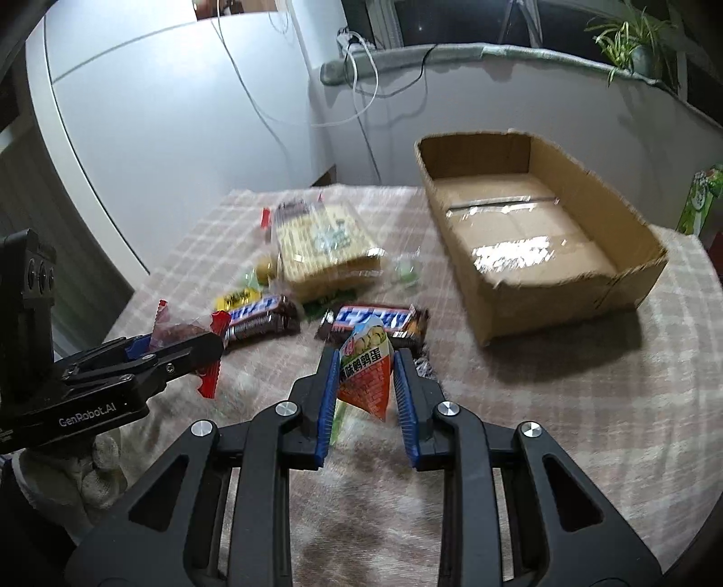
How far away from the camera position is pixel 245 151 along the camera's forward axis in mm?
494

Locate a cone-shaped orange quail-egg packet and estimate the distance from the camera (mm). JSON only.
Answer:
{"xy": [366, 366], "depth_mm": 112}

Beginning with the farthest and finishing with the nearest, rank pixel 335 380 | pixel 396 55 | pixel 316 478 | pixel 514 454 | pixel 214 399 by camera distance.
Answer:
pixel 396 55
pixel 214 399
pixel 316 478
pixel 335 380
pixel 514 454

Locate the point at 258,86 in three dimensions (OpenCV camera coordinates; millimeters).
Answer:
(-230, -440, 467)

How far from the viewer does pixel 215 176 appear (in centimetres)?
44.8

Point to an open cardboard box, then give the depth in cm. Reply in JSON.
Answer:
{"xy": [529, 235], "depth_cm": 22.9}

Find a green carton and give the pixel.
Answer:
(701,199)

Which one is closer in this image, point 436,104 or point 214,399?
point 214,399

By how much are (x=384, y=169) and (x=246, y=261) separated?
1.871 feet

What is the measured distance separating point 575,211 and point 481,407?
0.232 m

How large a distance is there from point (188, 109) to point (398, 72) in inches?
18.66

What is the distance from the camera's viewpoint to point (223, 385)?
18.8cm

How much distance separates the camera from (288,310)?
219 mm

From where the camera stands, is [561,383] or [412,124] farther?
[412,124]

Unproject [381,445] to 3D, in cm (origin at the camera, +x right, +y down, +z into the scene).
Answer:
(1.0, 9.1, 13.9)

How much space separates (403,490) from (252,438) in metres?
0.102

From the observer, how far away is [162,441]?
155 mm

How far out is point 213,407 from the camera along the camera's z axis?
0.575ft

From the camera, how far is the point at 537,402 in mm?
134

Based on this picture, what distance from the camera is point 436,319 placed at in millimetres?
196
